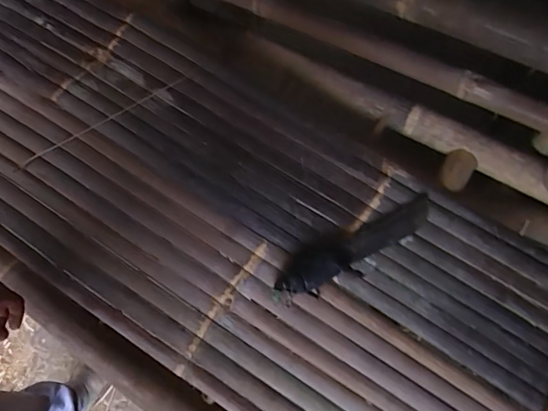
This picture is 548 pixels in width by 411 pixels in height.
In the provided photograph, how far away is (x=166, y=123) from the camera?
2.327 ft

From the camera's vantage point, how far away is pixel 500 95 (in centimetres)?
57.9

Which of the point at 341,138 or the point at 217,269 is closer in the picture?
the point at 217,269

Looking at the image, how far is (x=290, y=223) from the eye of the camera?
0.651 meters

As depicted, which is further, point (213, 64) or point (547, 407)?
point (213, 64)

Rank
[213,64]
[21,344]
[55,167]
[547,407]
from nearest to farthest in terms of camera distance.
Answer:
[547,407] < [55,167] < [213,64] < [21,344]

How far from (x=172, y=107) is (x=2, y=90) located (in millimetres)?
304

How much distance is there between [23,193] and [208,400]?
1.455 feet

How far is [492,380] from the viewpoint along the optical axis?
57.8 centimetres

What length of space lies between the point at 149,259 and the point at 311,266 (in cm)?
25.4

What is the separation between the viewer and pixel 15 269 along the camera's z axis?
69.3 centimetres

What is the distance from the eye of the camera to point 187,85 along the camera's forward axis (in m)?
0.743

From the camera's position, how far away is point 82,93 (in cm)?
72.3

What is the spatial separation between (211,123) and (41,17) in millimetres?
400

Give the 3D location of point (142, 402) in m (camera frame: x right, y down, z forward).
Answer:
(-0.197, 0.296, 0.603)

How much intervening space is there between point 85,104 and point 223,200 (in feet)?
1.008

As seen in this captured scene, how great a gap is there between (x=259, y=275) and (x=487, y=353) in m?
0.358

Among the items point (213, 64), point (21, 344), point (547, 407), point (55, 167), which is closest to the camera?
point (547, 407)

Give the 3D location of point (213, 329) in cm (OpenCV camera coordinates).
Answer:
(-9.0, 18.7, 60.5)

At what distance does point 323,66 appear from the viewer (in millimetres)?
794

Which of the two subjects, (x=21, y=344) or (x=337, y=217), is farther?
(x=21, y=344)

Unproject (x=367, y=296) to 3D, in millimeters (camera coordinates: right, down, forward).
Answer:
(145, 140, 616)

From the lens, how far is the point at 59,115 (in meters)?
0.710
